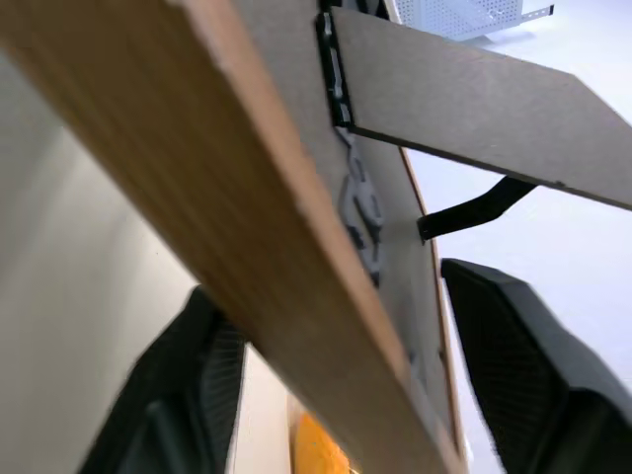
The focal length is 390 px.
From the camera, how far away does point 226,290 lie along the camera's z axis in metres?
0.06

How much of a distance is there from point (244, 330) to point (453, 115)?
0.227 ft

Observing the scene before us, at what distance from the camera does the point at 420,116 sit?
89mm

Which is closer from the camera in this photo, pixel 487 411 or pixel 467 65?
pixel 487 411

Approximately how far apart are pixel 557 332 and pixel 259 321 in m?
0.05

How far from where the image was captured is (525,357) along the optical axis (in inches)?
2.53

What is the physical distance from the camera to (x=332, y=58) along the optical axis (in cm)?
9.5

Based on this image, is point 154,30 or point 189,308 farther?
point 189,308

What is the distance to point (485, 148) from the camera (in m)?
0.09

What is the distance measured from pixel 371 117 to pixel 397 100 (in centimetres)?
1.1

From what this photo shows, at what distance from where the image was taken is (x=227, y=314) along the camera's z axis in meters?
0.07

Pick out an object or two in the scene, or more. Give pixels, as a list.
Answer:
- back panel [395, 258]

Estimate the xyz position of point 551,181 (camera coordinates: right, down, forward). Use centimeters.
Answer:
(5.7, -1.3, 9.1)

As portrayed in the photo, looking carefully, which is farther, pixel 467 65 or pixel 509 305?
pixel 467 65

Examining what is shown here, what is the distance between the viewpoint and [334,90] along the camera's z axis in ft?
0.30

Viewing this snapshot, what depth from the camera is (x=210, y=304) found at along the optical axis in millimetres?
71

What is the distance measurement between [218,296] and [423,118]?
0.06m

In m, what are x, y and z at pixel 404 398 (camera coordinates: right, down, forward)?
(0.017, 0.030, 0.071)
